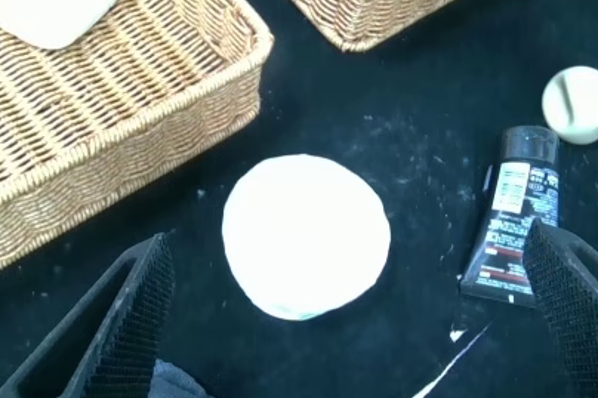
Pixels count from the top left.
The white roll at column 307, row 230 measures 4 in across.
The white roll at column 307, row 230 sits 12 in from the camera.
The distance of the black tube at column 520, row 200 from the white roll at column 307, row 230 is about 6 in.
